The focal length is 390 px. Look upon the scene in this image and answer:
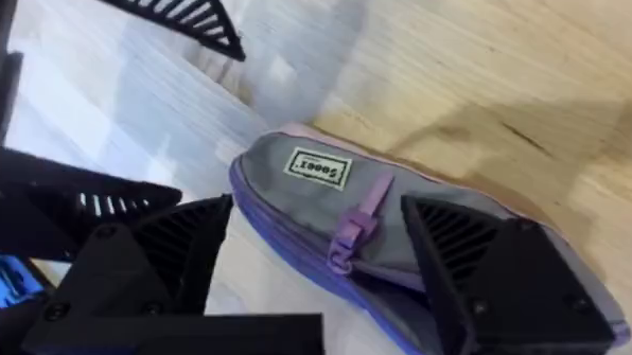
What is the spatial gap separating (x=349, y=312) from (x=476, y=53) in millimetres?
202

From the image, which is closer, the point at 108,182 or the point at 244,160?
the point at 108,182

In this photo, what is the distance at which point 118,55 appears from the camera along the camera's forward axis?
1.162 ft

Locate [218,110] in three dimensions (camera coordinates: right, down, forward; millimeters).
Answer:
(-81, -56, 320)

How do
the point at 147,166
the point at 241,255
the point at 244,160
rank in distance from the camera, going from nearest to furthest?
the point at 244,160 → the point at 241,255 → the point at 147,166

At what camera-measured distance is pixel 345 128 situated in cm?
28.2

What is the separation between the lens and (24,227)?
19.5cm

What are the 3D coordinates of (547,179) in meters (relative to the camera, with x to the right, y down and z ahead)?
(0.141, 0.001, 0.238)

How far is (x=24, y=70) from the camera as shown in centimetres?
40.3

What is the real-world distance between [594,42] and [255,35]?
225 mm

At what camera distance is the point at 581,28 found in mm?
225

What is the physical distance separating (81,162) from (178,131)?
0.127 meters

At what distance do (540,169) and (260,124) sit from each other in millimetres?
198

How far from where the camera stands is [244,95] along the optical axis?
1.018 feet

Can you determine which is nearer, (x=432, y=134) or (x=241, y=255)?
(x=432, y=134)

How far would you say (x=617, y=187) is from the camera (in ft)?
0.740

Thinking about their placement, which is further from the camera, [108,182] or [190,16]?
[108,182]

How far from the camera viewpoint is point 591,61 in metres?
0.225

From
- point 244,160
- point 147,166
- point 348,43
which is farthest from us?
point 147,166

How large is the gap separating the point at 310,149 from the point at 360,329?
143 mm

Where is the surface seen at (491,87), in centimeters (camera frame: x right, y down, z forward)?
(11.1, -5.7, 24.5)

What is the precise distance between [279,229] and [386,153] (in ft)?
0.333

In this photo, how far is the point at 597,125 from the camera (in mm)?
226
